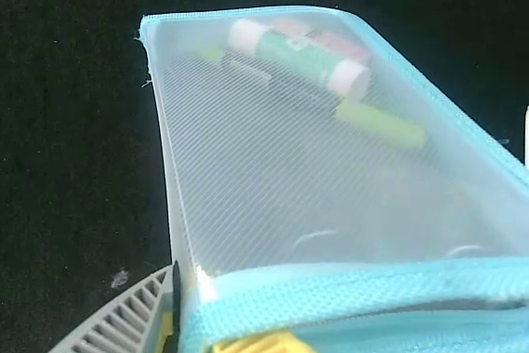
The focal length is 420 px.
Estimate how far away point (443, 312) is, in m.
0.13
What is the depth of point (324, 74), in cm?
23.1
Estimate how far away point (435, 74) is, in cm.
26.3
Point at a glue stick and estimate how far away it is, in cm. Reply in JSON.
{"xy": [344, 76], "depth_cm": 22.9}
